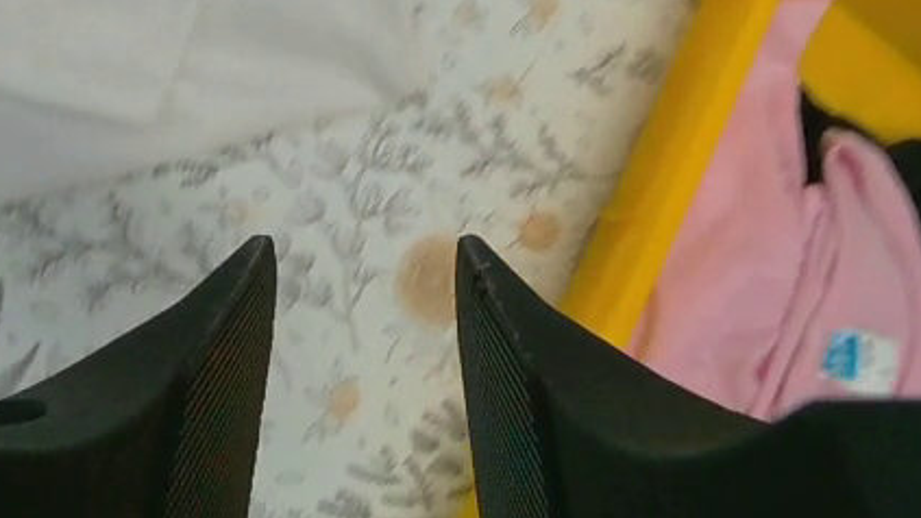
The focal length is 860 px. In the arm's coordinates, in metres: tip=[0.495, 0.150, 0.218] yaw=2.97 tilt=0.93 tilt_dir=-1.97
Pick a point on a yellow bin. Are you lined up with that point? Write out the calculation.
Yellow bin: at (919, 55)
Spot straight below the gripper: (218, 202)
Offset right in the image ≈ 0.375 m
Offset up in the image ≈ 0.076 m
Image right, in the arm's axes = (cos(yaw), sin(yaw)) = (cos(2.97), sin(2.97)) = (-0.985, 0.171)
Image up, in the arm's axes = (-sin(yaw), cos(yaw)) = (-0.171, -0.985)
Move = offset right × image right + offset up × image up = 0.375 × (-0.985, 0.171) + 0.076 × (-0.171, -0.985) = (-0.382, -0.011) m
Goal = tip + move = (0.495, 0.150) + (-0.382, -0.011) = (0.113, 0.139) m
Distance to move = √((-0.382)² + (-0.011)²) = 0.382 m
Lined up (within 0.02 m)? 0.382 ≥ 0.02, so no
